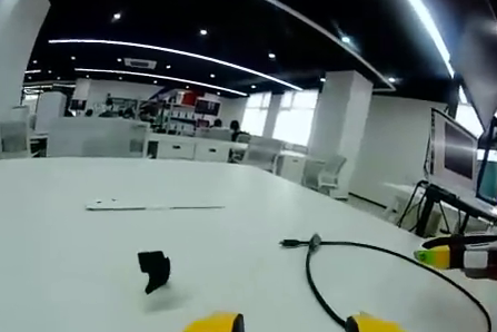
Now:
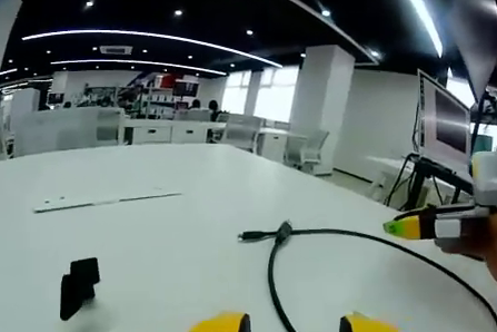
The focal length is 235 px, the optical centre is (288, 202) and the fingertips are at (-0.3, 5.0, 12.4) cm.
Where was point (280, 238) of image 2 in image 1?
[312, 247]
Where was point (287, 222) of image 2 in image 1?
[317, 234]
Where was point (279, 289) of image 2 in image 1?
[321, 290]
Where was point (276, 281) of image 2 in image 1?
[315, 283]
